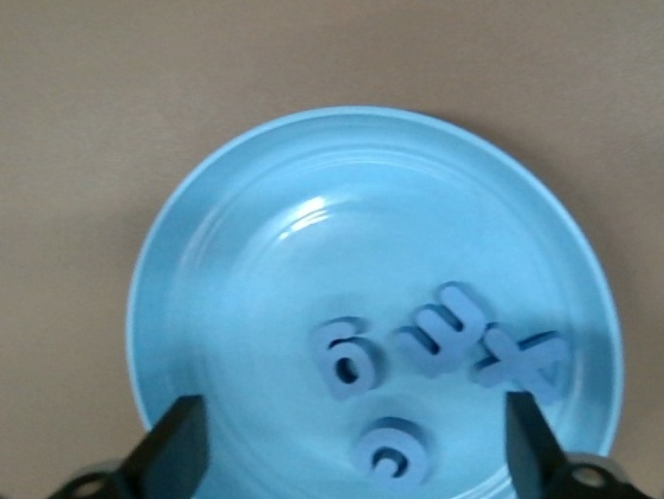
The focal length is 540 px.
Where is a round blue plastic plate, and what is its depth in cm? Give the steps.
Location: (224, 275)
Endpoints: (127, 323), (617, 323)
Size in pixels = 617 − 127 = 490 px
Actual size ≈ 18.9 cm
Depth = focal length × actual size / size in pixels = 540 × 18.9 / 490 = 20.8 cm
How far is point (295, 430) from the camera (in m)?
0.240
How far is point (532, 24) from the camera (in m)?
0.209
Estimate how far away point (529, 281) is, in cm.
21.1
